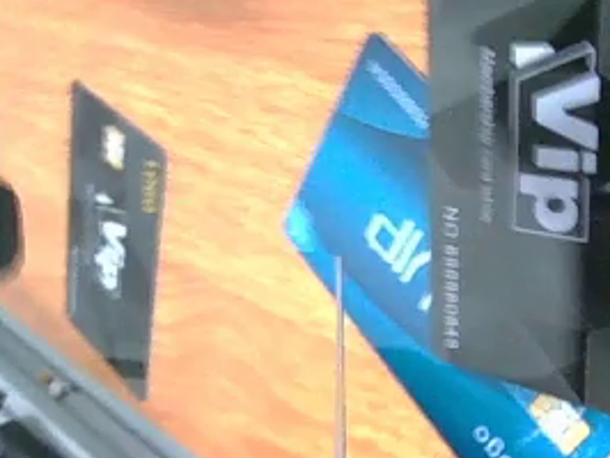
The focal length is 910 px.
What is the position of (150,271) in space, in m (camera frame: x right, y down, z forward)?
(-0.044, 0.012, 0.259)

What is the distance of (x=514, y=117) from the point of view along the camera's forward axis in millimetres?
149

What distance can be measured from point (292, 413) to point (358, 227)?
0.056 m

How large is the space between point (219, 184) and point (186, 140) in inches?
0.64

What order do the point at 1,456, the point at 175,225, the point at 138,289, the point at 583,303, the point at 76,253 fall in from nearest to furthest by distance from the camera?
the point at 583,303, the point at 175,225, the point at 138,289, the point at 76,253, the point at 1,456

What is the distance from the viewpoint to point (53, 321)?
1.059ft

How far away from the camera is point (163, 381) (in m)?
0.265

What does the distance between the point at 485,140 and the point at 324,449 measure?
9.0cm

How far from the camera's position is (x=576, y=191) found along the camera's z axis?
142 millimetres

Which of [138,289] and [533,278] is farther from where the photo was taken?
[138,289]

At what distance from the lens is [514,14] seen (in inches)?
5.74

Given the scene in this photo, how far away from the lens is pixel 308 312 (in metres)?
0.203

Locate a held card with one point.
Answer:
[338,431]

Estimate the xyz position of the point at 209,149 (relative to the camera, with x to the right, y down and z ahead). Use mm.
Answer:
(-23, -19, 223)

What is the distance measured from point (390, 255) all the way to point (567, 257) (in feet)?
0.139

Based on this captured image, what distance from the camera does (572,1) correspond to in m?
0.137

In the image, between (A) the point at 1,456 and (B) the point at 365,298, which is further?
(A) the point at 1,456

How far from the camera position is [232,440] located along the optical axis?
0.792 ft
